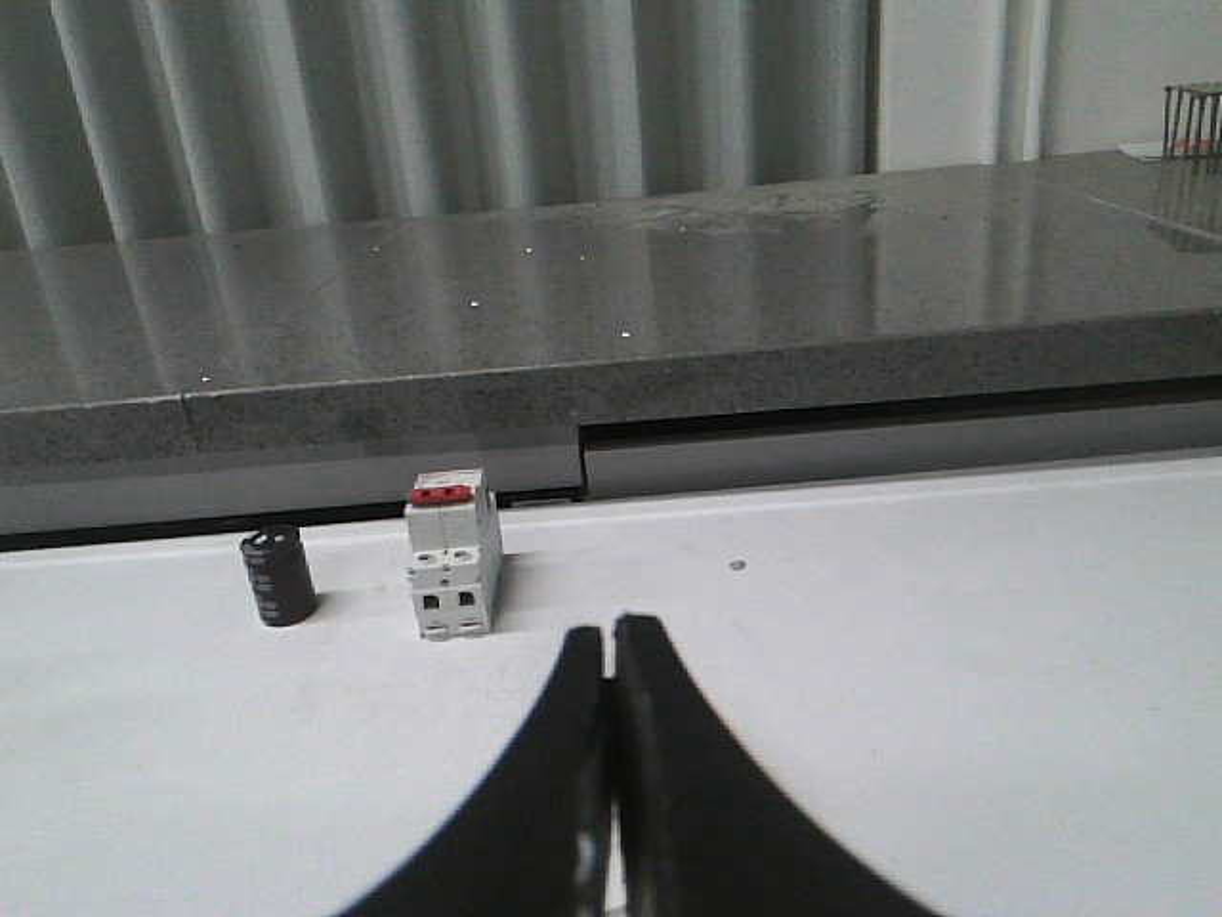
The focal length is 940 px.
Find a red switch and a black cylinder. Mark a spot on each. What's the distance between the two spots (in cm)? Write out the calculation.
Red switch: at (426, 495), depth ≈ 46.7 cm
Black cylinder: at (273, 554), depth ≈ 48.4 cm
Gap in the image plane ≈ 8.7 cm
Depth gap = 48.4 - 46.7 = 1.7 cm
Total distance = sqrt(gap in the image plane^2 + depth gap^2) = sqrt(8.7^2 + 1.7^2) = 8.9 cm
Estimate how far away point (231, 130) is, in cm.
105.7
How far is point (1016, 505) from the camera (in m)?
0.55
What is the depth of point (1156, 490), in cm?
54.8
